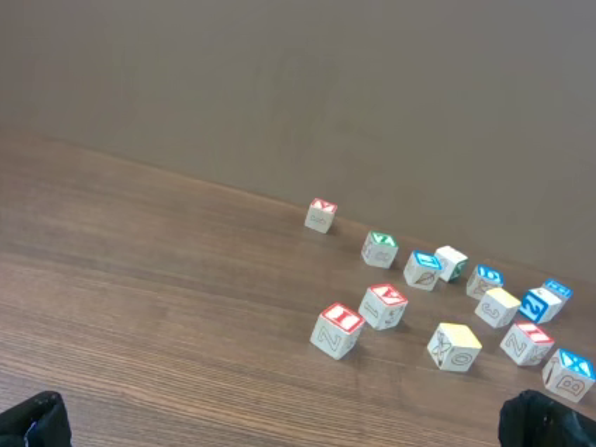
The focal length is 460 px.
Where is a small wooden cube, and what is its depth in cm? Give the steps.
Position in the image: (453, 346)
Endpoints: (441, 369), (465, 326)
Span in pixels = √((465 − 441)² + (369 − 326)²) = 49 px
Real span ≈ 4.5 cm
Depth = focal length × real span ÷ span in pixels = 460 × 4.5 ÷ 49 = 42.2 cm
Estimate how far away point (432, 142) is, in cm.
57.8
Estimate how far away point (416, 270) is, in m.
0.506
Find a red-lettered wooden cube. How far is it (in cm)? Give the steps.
Position in the image: (340, 322)
Endpoints: (323, 351), (350, 310)
Span in pixels = √((350 − 323)² + (351 − 310)²) = 49 px
Real span ≈ 4.1 cm
Depth = focal length × real span ÷ span in pixels = 460 × 4.1 ÷ 49 = 38.5 cm
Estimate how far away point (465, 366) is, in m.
0.403
